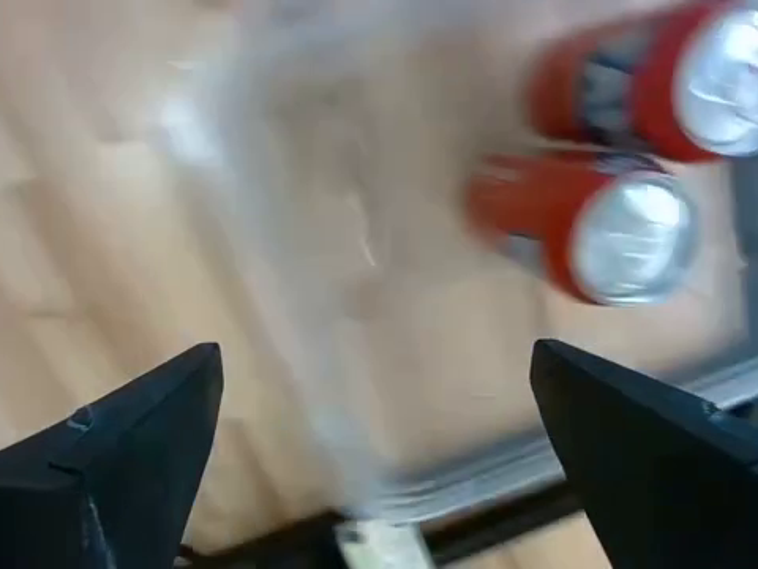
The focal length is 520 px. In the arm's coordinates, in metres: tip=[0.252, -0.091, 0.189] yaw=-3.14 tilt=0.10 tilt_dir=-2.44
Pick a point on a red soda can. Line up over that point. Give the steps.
Red soda can: at (594, 206)
Where the gripper would land: (332, 214)
Error right in the image ≈ 0.090 m
Error up in the image ≈ 0.022 m
Image right, in the arm's axes = (cos(yaw), sin(yaw)) = (cos(-3.14), sin(-3.14)) = (-1.000, -0.002)
Image up, in the arm's axes = (-sin(yaw), cos(yaw)) = (0.002, -1.000)
Move = error right × image right + error up × image up = 0.090 × (-1.000, -0.002) + 0.022 × (0.002, -1.000) = (-0.090, -0.022) m
New position = tip + move = (0.252, -0.091) + (-0.090, -0.022) = (0.162, -0.113) m
Length of the move = √((-0.090)² + (-0.022)²) = 0.093 m
Lined up before moving (within 0.02 m)? 0.093 ≥ 0.02, so no
